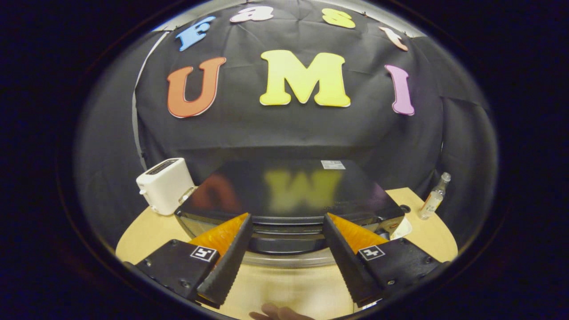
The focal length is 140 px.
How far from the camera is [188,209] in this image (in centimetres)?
15.2

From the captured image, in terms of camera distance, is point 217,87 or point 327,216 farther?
point 217,87

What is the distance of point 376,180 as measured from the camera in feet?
1.93

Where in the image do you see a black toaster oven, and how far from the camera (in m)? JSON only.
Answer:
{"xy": [289, 186], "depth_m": 0.220}

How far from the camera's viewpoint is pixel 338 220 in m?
0.13

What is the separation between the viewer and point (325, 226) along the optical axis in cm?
13.3

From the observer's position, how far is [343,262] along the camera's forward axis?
71 mm

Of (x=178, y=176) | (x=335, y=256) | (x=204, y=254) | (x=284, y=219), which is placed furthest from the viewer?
(x=178, y=176)

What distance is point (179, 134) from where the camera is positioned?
49.2 centimetres

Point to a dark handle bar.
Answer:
(288, 243)

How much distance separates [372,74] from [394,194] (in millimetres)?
611

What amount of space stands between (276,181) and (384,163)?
0.57 meters

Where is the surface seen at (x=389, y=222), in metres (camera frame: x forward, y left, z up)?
(0.137, -0.133, -0.090)

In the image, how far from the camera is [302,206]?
172mm

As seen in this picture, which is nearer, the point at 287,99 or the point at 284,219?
the point at 284,219

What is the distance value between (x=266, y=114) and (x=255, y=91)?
0.12m

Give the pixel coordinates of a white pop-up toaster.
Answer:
(164, 184)

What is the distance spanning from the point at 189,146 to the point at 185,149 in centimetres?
2.9

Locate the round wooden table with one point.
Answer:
(146, 235)

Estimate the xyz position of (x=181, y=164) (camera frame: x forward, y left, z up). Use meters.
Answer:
(0.433, 0.407, -0.008)

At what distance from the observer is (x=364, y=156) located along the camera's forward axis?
1.792 ft

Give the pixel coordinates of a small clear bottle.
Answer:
(434,198)
